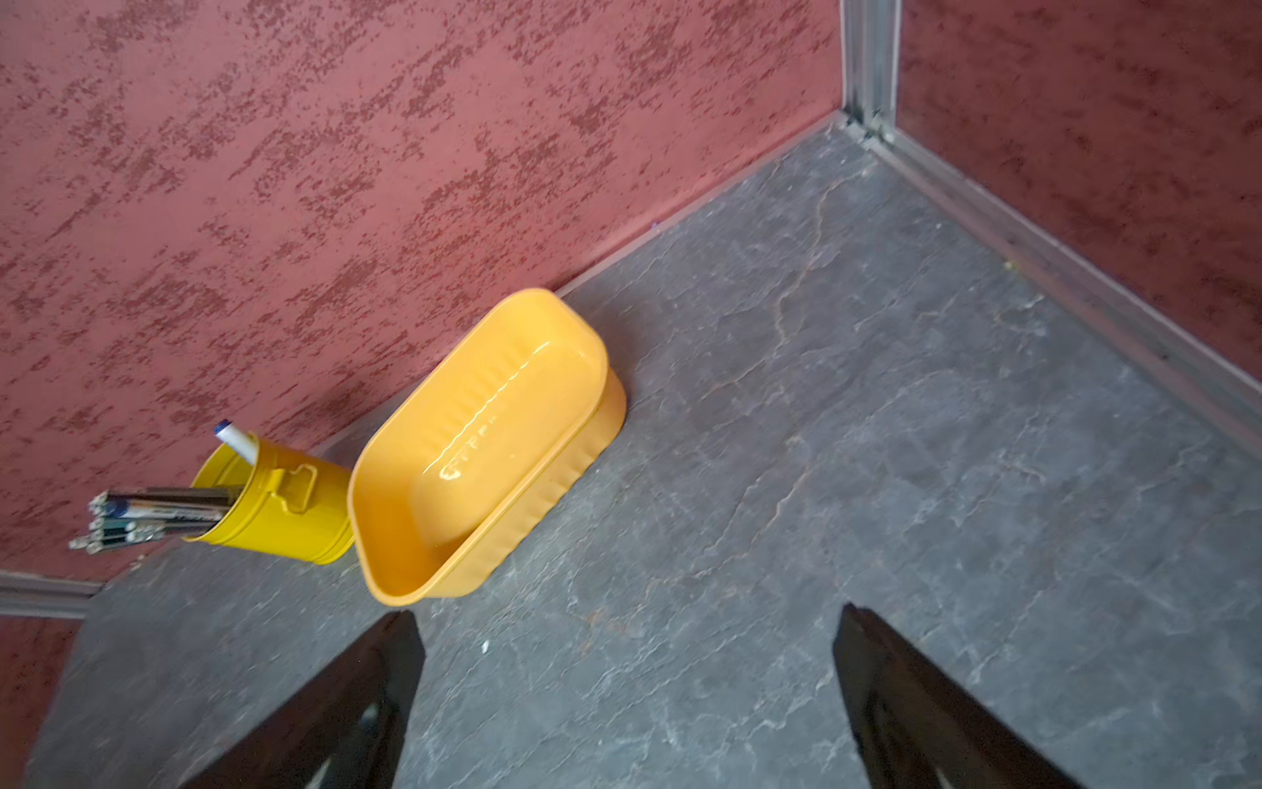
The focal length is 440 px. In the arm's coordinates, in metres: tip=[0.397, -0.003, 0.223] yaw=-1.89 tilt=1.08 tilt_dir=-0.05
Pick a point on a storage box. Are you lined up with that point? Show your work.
Storage box: pixel (574, 465)
Where the gripper would land if lowered vertically: (785, 664)
Error right in the picture ≈ -0.130 m
Error up in the picture ≈ 0.125 m
Picture right, in the arm's axes = (cos(yaw), sin(yaw)) = (cos(-1.89), sin(-1.89)) = (-0.314, -0.949)
Picture up, in the arm's axes = (-sin(yaw), cos(yaw)) = (0.949, -0.314)
Move = error right · picture right + error up · picture up = -0.130 · (-0.314, -0.949) + 0.125 · (0.949, -0.314) = (0.159, 0.084) m
Target = tip + move = (0.397, -0.003) + (0.159, 0.084) = (0.556, 0.081) m
Length of the move = √(0.159² + 0.084²) = 0.180 m
Lined up (within 0.02 m)? 0.180 ≥ 0.02, so no
